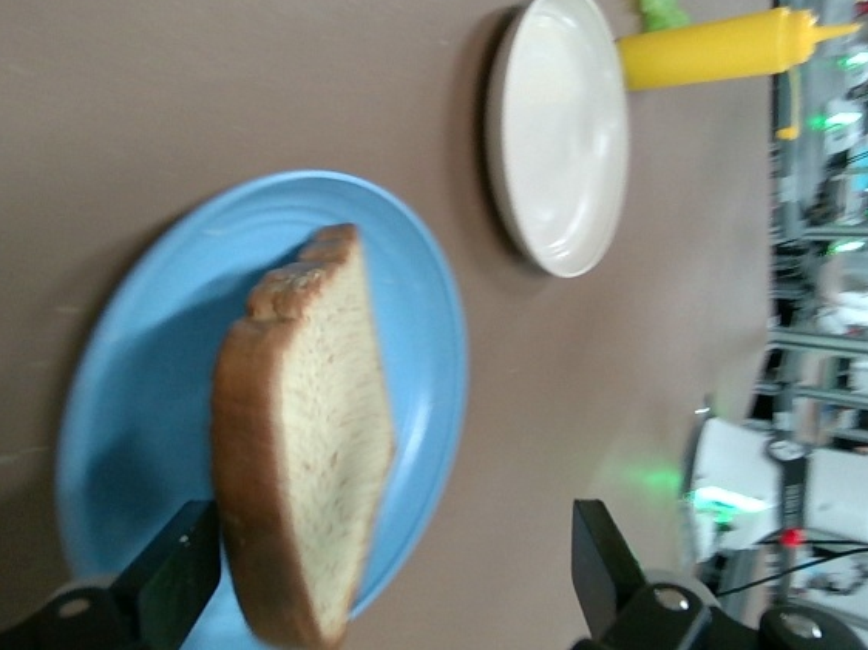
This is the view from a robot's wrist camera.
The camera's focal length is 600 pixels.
How far sideways must you move the gripper to be aligned with the bread seen at (309, 450)?
Answer:
That's 27 mm to the left.
how far r the fingers from the plate seen at (136, 372)
Answer:
The gap is 104 mm.
Teleop check — nudging the hand 30 mm forward, would it still be short of the bread seen at (309, 450)?
Answer:
No.
Quick one: in the hand's frame, is the bread seen at (309, 450) up or down from the tool line, and how far?
Answer:
Approximately 13 mm up.
